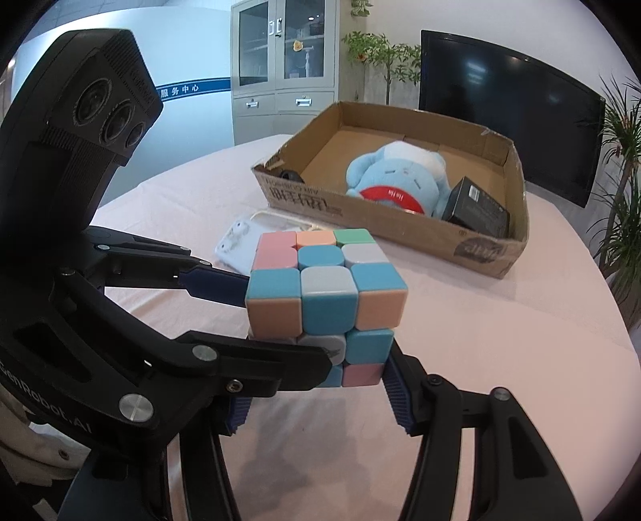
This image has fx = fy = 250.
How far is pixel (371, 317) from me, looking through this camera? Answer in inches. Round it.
3 in.
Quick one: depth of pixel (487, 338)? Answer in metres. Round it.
0.20 m.
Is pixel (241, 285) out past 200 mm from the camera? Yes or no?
No.
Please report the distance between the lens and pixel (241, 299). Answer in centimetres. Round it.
13 cm.
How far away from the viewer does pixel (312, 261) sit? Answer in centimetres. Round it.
9 cm.
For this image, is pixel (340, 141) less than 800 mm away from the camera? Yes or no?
Yes.
